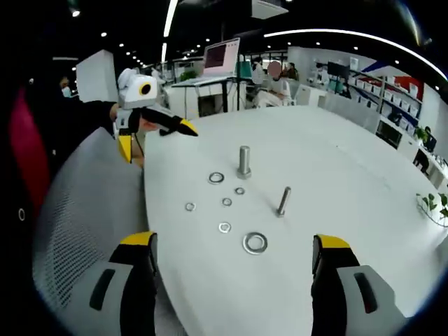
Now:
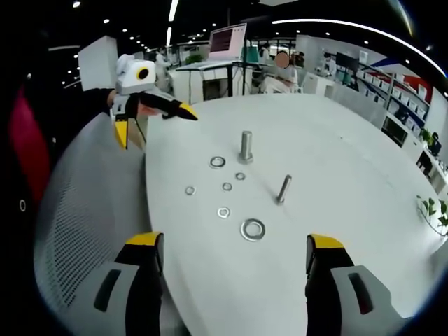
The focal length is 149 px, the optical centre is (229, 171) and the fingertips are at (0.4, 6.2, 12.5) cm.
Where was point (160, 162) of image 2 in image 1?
[159, 178]
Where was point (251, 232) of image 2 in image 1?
[253, 246]
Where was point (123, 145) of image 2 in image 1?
[127, 159]
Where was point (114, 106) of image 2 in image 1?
[117, 120]
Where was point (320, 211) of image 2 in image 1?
[321, 221]
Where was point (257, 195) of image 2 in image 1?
[257, 209]
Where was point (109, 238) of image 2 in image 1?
[108, 249]
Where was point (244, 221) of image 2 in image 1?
[246, 235]
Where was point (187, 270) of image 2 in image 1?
[189, 283]
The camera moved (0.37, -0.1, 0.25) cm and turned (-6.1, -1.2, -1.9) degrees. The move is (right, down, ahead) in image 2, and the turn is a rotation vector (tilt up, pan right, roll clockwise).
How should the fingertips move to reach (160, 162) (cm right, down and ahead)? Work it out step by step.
Same point in image 1: (159, 178)
Lens distortion: small
With the camera's turn undone = (159, 178) rotated by (6.1, 1.2, 1.9) degrees = (163, 160)
Disparity in x = 163 - 160 = 3 px, too small to triangulate
Depth by eye ≈ 32.0 cm
Right of the camera ≈ -16.0 cm
Down from the camera ≈ -2.2 cm
Offset = (right, down, depth) - fingertips = (-16.0, -2.2, 32.0) - (0.4, 6.2, 12.5) = (-16.4, -8.4, 19.5) cm
Between the fingers? no
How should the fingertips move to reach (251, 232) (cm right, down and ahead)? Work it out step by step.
Same point in image 1: (253, 246)
Lens distortion: small
With the camera's turn undone = (253, 246) rotated by (6.1, 1.2, 1.9) degrees = (253, 228)
Disparity in y = 228 - 232 = -4 px, too small to triangulate
Depth by eye ≈ 20.1 cm
Right of the camera ≈ 3.3 cm
Down from the camera ≈ 8.9 cm
Offset = (right, down, depth) - fingertips = (3.3, 8.9, 20.1) - (0.4, 6.2, 12.5) = (2.9, 2.7, 7.6) cm
Between the fingers? no
